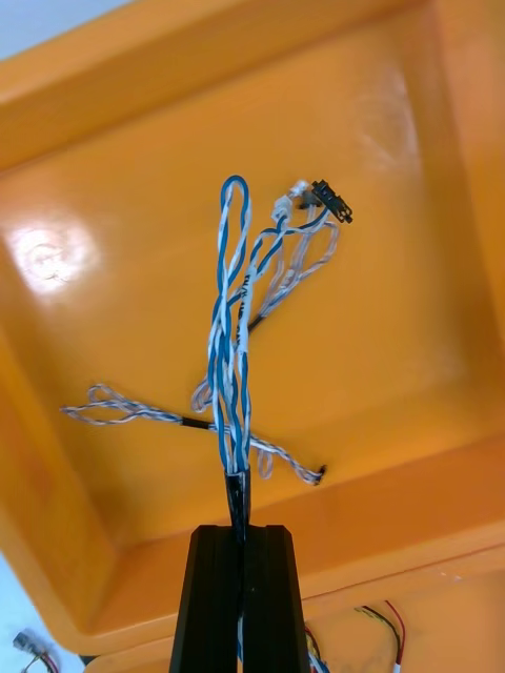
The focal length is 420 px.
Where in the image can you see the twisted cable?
[227,346]

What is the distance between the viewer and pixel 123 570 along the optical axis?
292 mm

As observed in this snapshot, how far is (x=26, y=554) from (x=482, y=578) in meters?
0.320

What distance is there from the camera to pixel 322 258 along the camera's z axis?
0.250m

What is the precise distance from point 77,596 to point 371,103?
341 mm

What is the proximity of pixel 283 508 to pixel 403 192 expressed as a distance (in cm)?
22.2

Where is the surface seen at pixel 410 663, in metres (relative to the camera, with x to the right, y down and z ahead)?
(0.136, 0.265, 0.333)

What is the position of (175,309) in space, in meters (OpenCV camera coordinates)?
(-0.043, -0.017, 0.260)

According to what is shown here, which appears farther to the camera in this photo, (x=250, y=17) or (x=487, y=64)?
(x=487, y=64)

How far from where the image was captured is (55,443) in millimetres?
283

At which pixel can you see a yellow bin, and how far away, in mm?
(399, 346), 265 mm

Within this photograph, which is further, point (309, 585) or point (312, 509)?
point (312, 509)

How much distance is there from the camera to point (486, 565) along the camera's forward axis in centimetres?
23.2

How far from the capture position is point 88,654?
25.1 centimetres

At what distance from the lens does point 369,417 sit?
0.279 metres

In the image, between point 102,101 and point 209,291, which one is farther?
point 209,291

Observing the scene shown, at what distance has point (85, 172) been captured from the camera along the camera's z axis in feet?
0.791

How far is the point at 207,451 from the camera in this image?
11.27 inches

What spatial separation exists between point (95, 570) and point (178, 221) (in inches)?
9.38
